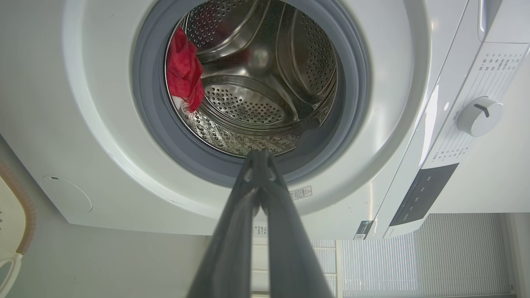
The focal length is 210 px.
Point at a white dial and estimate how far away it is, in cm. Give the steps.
Pixel: (480, 115)
Opposite edges: (471, 135), (489, 98)
Size in pixels = sqrt((489 - 471)**2 + (135 - 98)**2) = 41 px
Physical size ~ 5.5 cm
Distance = focal length * physical size / size in pixels = 210 * 5.5 / 41 = 28.2 cm
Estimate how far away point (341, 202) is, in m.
0.382
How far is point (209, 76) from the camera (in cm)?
65.9
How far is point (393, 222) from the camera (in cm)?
41.8
